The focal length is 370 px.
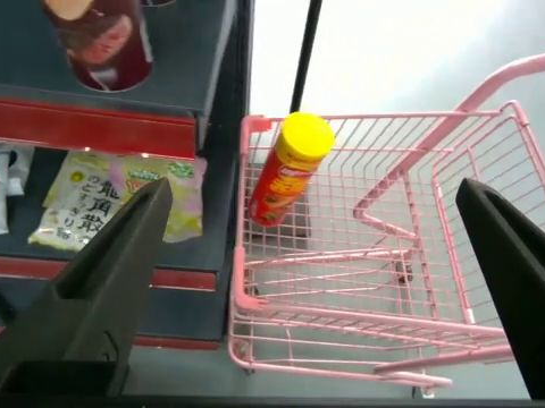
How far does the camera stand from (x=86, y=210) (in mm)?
691

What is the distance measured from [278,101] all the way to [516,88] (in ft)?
4.002

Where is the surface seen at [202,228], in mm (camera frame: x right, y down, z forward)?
(-133, 47, 720)

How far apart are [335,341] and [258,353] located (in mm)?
240

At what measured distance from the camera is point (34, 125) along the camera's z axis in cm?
31.7

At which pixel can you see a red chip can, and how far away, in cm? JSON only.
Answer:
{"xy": [287, 168], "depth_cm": 49.0}

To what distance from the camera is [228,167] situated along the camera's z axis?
78.6cm

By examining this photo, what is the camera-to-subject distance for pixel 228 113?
0.750 m

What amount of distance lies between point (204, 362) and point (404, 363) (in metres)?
0.631

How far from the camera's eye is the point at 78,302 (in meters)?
0.076

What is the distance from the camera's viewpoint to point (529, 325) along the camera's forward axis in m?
0.082

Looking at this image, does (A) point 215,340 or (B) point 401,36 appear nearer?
(A) point 215,340

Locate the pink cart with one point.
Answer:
[512, 125]

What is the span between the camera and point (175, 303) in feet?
3.407

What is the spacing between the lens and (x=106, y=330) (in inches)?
3.16

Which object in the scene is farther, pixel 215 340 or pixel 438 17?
pixel 438 17

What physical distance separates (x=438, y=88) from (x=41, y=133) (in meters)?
1.861

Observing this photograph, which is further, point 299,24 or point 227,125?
point 299,24

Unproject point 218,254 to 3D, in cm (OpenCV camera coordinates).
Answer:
(-10.0, 9.4, 69.8)
